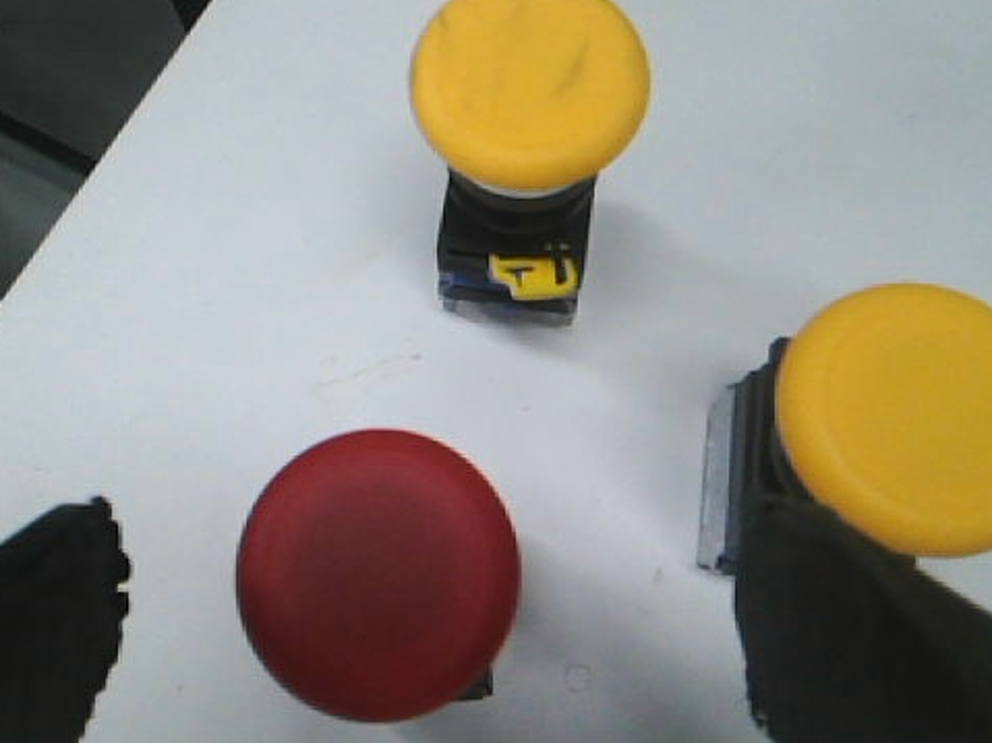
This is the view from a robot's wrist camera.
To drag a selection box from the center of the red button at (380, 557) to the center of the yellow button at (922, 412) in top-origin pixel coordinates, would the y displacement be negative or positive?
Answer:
negative
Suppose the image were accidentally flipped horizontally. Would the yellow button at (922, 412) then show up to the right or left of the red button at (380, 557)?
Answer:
left
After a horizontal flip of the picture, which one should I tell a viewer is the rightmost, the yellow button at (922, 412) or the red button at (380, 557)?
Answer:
the red button
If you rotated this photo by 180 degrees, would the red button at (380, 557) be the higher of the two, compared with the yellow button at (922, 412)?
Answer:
yes
